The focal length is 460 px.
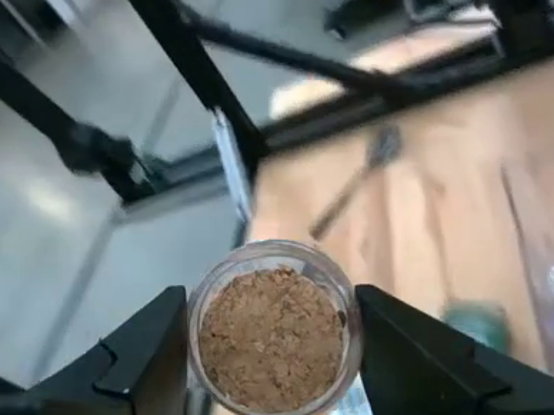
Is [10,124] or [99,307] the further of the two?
[10,124]

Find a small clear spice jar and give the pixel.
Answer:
(272, 340)

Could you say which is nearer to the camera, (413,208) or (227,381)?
(227,381)

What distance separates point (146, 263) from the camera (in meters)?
2.102

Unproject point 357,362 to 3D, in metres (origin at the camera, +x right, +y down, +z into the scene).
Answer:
(0.016, 0.031, 0.094)

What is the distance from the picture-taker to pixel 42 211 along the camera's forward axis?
123.73 inches

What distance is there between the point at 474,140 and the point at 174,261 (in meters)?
1.647

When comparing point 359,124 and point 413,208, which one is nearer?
point 413,208

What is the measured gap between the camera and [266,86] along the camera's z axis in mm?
2665

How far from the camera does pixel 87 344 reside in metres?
1.902

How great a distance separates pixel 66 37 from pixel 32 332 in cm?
453.7

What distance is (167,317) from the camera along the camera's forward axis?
0.083 meters

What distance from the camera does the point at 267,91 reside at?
2611mm

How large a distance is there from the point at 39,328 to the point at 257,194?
200.6 cm

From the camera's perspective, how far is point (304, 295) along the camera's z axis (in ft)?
0.309

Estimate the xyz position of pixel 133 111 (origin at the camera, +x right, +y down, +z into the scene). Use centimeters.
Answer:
(-111.2, -73.9, 350.0)

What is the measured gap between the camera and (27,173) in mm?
3816

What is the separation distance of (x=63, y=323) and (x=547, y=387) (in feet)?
7.740
